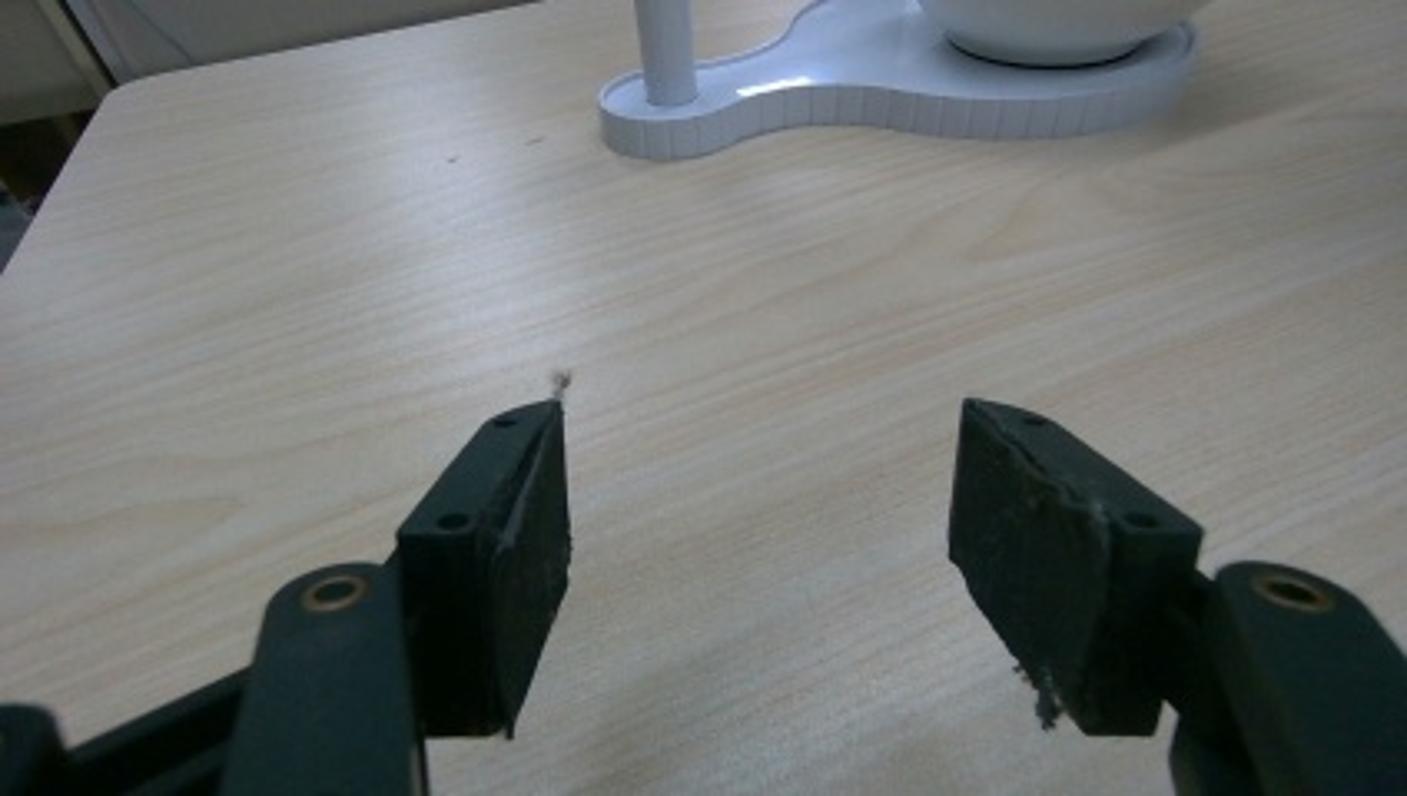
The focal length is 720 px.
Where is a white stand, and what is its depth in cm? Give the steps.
Position in the image: (861, 64)
Edges: (615, 79), (1183, 79)
Apparent size = 1183 - 615 = 568 px
Actual size ~ 21.9 cm
Distance = focal length * actual size / apparent size = 720 * 21.9 / 568 = 27.8 cm
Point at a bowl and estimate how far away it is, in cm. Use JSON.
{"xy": [1017, 31], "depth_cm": 25.8}
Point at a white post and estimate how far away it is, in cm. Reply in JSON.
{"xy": [671, 41], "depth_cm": 26.0}
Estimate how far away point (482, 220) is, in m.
0.245
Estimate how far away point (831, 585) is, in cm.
13.7
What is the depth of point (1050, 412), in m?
0.166
